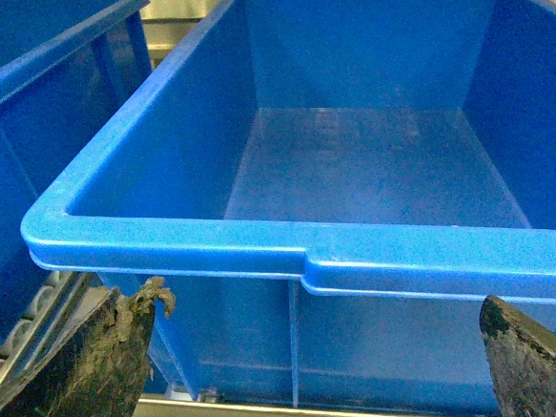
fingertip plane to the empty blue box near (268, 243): 3.4 centimeters
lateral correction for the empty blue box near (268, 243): Left
